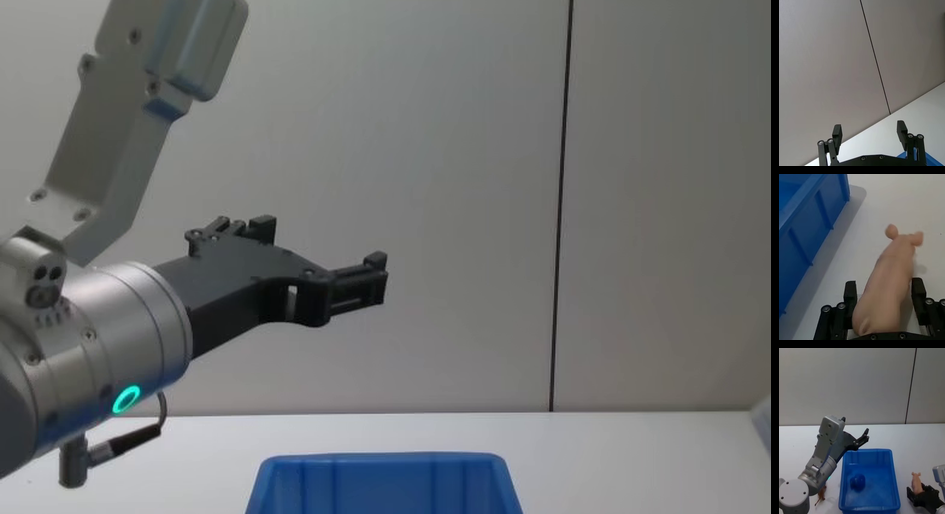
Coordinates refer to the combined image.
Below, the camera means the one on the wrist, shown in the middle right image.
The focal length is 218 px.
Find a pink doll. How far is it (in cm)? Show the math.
Position in the image: (887, 281)
Opposite edges: (869, 277), (909, 289)
Size in the image = √((909 − 869)² + (289 − 277)²) = 42 px
Actual size ≈ 2.9 cm
Distance = focal length × actual size / size in the image = 218 × 2.9 / 42 = 15.1 cm
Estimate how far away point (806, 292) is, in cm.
19.1
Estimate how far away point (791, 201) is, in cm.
16.2
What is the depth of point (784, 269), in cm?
16.8
